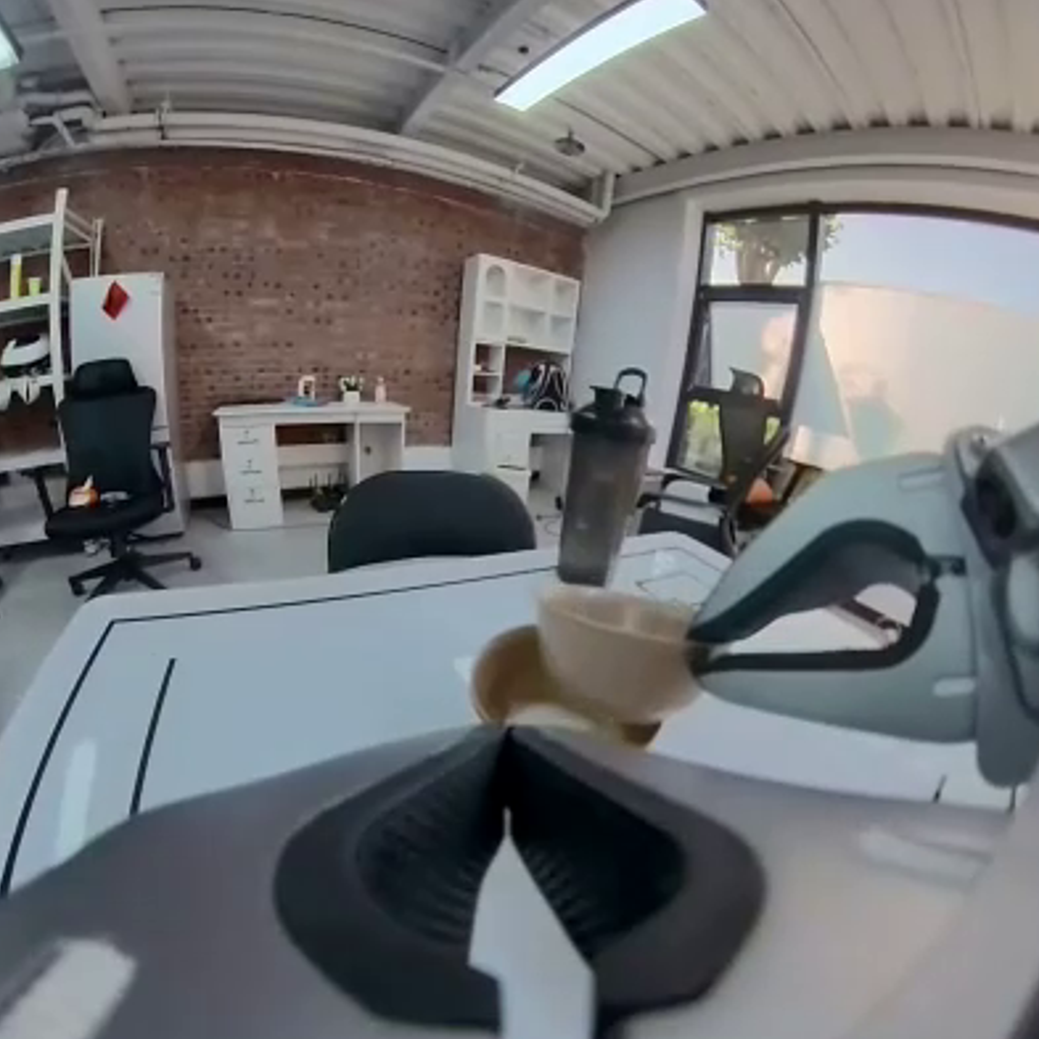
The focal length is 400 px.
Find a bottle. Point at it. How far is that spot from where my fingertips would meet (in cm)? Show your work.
Where the fingertips would meet: at (527, 710), depth: about 11.0 cm
Bottle: at (612, 432), depth: about 37.8 cm
Ahead = object depth - fingertip depth = 37.8 - 11.0 = 26.8 cm
Right of the fingertips: about 10.1 cm
Down from the fingertips: about -14.6 cm
Distance = sqrt(ahead^2 + right^2 + down^2) = sqrt(26.8^2 + 10.1^2 + (-14.6)^2) = 32.1 cm
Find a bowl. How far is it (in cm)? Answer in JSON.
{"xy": [619, 654], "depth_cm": 16.5}
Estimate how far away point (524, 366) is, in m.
3.393
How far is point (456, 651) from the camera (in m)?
0.331
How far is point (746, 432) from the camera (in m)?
2.152
